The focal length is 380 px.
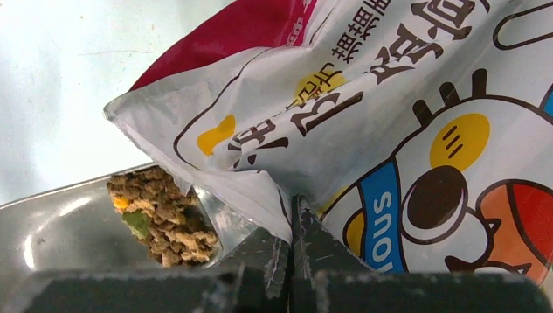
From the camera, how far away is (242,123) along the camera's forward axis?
166mm

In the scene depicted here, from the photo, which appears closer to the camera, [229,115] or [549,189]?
[549,189]

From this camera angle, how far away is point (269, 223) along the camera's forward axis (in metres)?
0.110

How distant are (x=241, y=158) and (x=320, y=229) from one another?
2.22 inches

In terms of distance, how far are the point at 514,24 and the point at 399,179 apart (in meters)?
0.080

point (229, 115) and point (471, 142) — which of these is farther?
point (229, 115)

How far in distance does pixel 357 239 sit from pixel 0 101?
598 mm

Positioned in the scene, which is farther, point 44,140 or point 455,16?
point 44,140

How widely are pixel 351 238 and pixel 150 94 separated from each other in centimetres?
11.3

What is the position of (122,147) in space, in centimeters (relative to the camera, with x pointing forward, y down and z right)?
(44.8, -1.1, -17.9)

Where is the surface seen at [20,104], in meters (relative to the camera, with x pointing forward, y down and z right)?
(0.527, -0.071, -0.350)

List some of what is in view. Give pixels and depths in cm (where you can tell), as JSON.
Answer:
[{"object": "blue band", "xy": [376, 220]}, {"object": "big black Chinese characters", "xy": [453, 10], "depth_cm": 15.6}, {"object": "bag", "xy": [270, 87], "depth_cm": 17.0}]

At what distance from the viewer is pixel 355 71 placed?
16.4cm

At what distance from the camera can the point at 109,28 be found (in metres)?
0.412

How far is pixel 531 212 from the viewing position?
13.0cm

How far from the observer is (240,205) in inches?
4.80

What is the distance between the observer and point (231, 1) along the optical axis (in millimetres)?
332

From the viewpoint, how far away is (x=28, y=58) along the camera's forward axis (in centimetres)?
49.4
